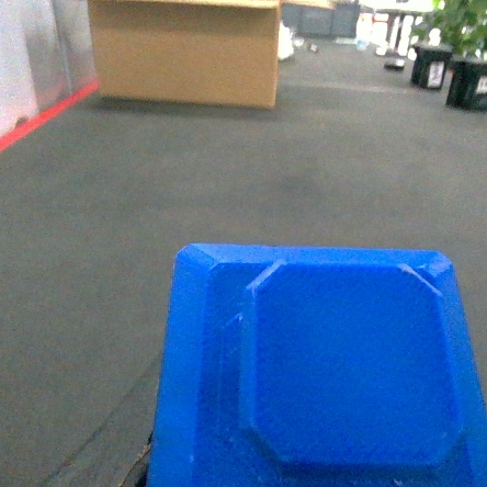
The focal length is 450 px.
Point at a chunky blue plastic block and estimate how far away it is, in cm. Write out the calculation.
Pixel: (319, 380)
Endpoints: (162, 372), (475, 372)
Size in pixels = 475 - 162 = 313 px
Physical size ≈ 4.6 cm
Distance = focal length * physical size / size in pixels = 450 * 4.6 / 313 = 6.6 cm
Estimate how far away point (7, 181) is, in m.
0.692
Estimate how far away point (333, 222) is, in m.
0.625
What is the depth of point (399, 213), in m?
0.661
